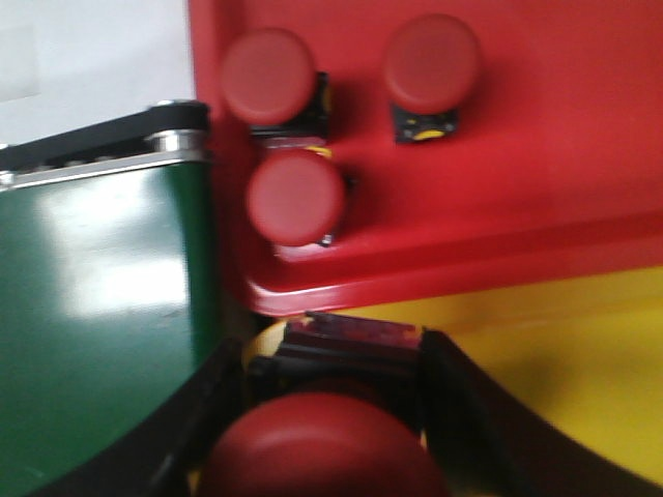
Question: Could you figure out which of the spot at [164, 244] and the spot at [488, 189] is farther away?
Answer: the spot at [488, 189]

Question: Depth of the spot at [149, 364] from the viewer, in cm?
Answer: 20.8 cm

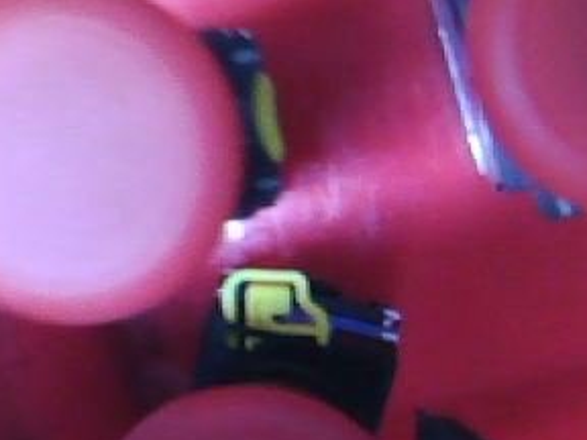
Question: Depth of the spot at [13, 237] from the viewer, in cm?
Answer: 10.8 cm

